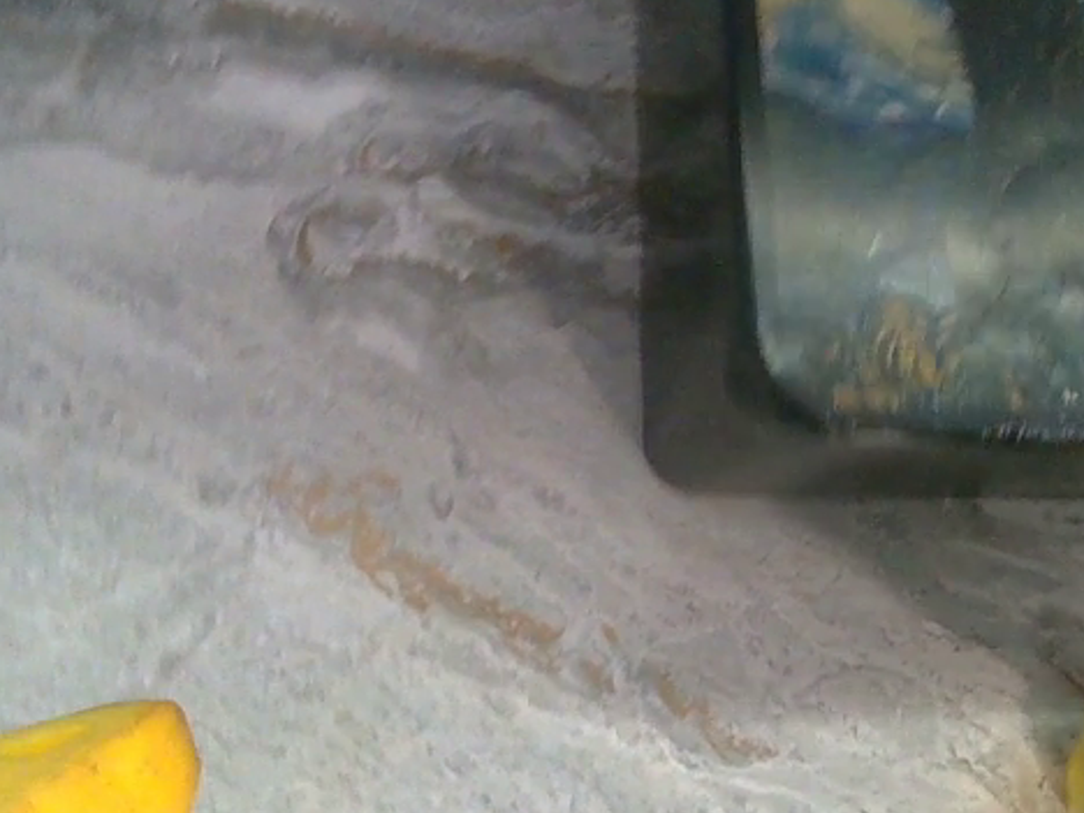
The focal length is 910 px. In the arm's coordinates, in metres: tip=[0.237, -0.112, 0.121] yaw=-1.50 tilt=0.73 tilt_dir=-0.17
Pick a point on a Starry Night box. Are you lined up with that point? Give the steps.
Starry Night box: pixel (1041, 151)
Spot straight below the gripper: (540, 696)
Offset right in the picture: about 0.070 m
Offset up in the picture: about 0.087 m
Picture right, in the arm's axes = (cos(yaw), sin(yaw)) = (cos(-1.50), sin(-1.50)) = (0.071, -0.997)
Picture up, in the arm's axes = (-sin(yaw), cos(yaw)) = (0.997, 0.071)
Move = offset right * picture right + offset up * picture up = 0.070 * (0.071, -0.997) + 0.087 * (0.997, 0.071) = (0.092, -0.064) m
New position = tip + move = (0.237, -0.112) + (0.092, -0.064) = (0.329, -0.176) m
Length of the move = sqrt(0.092^2 + (-0.064)^2) = 0.112 m
Lined up (within 0.02 m)? 0.112 >= 0.02, so no
